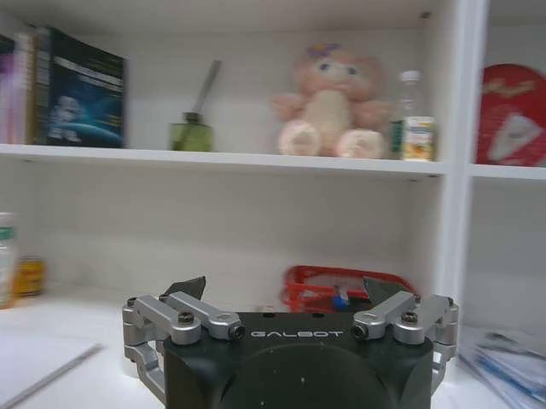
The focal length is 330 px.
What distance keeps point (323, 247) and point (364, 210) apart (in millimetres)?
127

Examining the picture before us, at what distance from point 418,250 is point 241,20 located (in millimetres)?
617

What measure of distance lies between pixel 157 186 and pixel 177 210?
0.084 meters

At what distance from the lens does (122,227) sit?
86.9 cm

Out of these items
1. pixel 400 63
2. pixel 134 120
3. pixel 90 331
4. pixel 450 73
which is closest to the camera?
pixel 450 73

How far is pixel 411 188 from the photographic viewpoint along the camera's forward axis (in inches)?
28.21

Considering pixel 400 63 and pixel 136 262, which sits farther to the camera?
pixel 136 262

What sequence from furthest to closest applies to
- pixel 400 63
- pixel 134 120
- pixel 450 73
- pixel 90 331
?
pixel 134 120
pixel 400 63
pixel 90 331
pixel 450 73

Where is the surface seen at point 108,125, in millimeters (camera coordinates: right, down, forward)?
(-391, -200, 808)

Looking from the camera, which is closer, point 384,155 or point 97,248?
point 384,155

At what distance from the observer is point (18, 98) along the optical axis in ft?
2.348

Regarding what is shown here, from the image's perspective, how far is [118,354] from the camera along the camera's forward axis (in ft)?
1.771

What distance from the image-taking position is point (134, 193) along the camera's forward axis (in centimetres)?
86.0

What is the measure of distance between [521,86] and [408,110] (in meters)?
0.239

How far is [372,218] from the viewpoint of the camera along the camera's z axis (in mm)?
757

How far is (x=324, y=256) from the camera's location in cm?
77.7

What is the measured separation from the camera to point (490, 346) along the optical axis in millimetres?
577

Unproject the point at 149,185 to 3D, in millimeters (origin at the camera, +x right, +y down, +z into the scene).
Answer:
(-305, -57, 850)

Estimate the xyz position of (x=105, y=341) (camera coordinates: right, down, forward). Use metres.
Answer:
(-0.288, 0.235, 0.583)

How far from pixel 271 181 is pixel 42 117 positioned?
0.505 meters

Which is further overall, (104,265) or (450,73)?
(104,265)

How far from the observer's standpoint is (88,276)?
892 millimetres

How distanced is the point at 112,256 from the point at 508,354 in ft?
2.875
